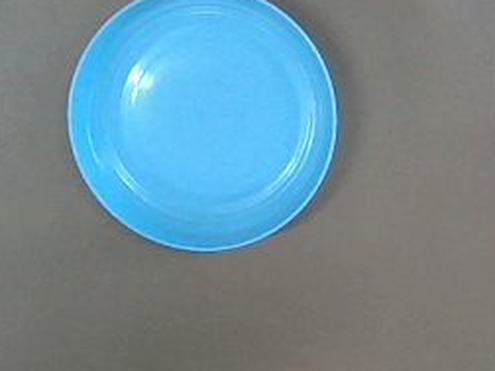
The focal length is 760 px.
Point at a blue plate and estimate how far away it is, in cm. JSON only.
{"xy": [201, 97], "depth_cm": 57.6}
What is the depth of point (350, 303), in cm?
59.8
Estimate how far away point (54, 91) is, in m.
0.581
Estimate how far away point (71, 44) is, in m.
0.577
